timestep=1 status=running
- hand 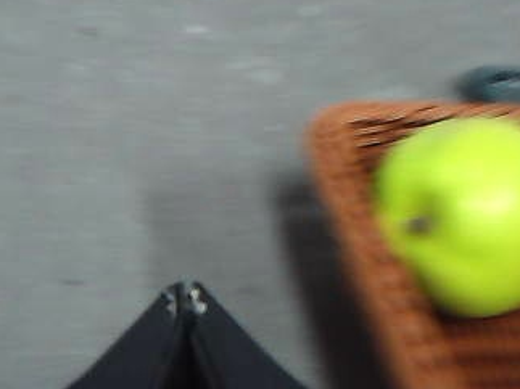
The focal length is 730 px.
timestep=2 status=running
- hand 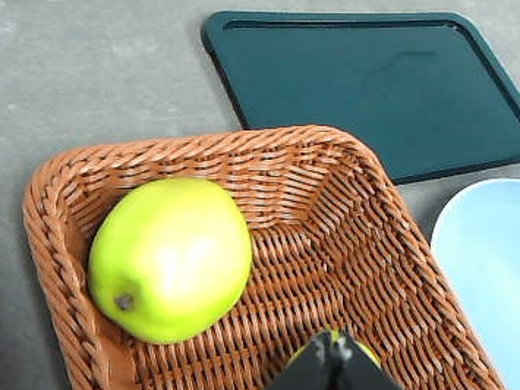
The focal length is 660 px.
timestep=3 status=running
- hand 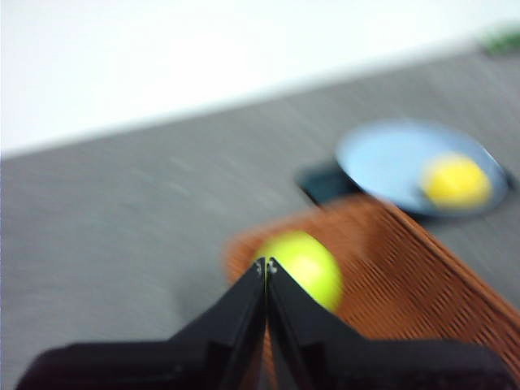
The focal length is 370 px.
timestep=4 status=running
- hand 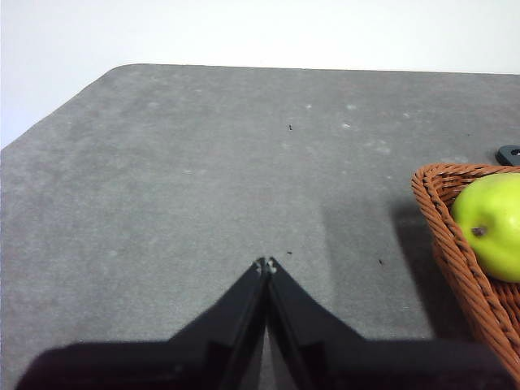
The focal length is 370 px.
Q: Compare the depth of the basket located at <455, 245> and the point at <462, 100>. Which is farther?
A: the point at <462, 100>
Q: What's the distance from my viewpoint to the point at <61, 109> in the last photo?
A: roughly 54.1 centimeters
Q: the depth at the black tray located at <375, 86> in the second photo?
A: roughly 52.6 centimeters
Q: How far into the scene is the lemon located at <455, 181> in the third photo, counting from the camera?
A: roughly 44.9 centimeters
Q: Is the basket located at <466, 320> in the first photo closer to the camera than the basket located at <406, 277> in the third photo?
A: yep
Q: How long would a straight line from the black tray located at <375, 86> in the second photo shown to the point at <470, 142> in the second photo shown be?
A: roughly 9.0 centimeters
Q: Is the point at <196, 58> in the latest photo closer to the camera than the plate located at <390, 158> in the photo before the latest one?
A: nope
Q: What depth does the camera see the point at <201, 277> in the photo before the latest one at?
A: roughly 42.3 centimeters
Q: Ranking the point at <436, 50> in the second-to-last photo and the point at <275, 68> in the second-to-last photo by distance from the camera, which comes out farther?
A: the point at <436, 50> in the second-to-last photo
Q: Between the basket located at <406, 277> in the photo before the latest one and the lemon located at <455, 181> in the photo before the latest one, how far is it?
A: roughly 15.3 centimeters
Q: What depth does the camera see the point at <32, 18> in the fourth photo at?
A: roughly 68.8 centimeters
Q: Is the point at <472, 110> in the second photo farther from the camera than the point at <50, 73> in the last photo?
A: nope
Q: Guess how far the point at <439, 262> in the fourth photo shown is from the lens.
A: roughly 27.6 centimeters
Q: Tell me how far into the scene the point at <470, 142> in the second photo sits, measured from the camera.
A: roughly 52.3 centimeters
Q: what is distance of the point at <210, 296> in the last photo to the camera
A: roughly 26.4 centimeters
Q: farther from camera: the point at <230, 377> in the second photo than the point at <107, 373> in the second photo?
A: yep
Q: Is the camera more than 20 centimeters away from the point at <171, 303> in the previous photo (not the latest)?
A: yep
